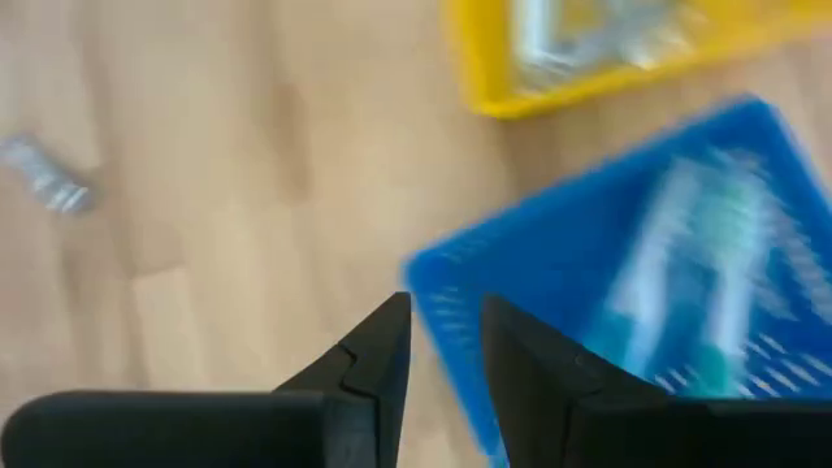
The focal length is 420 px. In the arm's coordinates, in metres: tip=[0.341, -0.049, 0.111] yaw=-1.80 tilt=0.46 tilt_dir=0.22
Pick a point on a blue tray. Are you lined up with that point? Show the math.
Blue tray: pixel (541, 255)
Spot straight below the gripper: (474, 287)
Offset right in the image ~ 0.030 m
Offset up in the image ~ 0.014 m
Image right, in the arm's axes = (cos(yaw), sin(yaw)) = (cos(-1.80), sin(-1.80)) = (-0.227, -0.974)
Image up, in the arm's axes = (-sin(yaw), cos(yaw)) = (0.974, -0.227)
Move = offset right * image right + offset up * image up = 0.030 * (-0.227, -0.974) + 0.014 * (0.974, -0.227) = (0.007, -0.032) m
Target = tip + move = (0.341, -0.049) + (0.007, -0.032) = (0.348, -0.081) m
Distance to move = sqrt(0.007**2 + (-0.032)**2) = 0.033 m
Lined up (within 0.02 m)? 0.033 >= 0.02, so no
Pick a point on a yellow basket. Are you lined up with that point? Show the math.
Yellow basket: pixel (749, 24)
Spot straight below the gripper: (474, 287)
Offset right in the image ~ 0.126 m
Offset up in the image ~ 0.123 m
Image right, in the arm's axes = (cos(yaw), sin(yaw)) = (cos(-1.80), sin(-1.80)) = (-0.227, -0.974)
Image up, in the arm's axes = (-sin(yaw), cos(yaw)) = (0.974, -0.227)
Move = offset right * image right + offset up * image up = 0.126 * (-0.227, -0.974) + 0.123 * (0.974, -0.227) = (0.091, -0.151) m
Target = tip + move = (0.341, -0.049) + (0.091, -0.151) = (0.432, -0.200) m
Distance to move = sqrt(0.091**2 + (-0.151)**2) = 0.176 m
Lined up (within 0.02 m)? 0.176 >= 0.02, so no
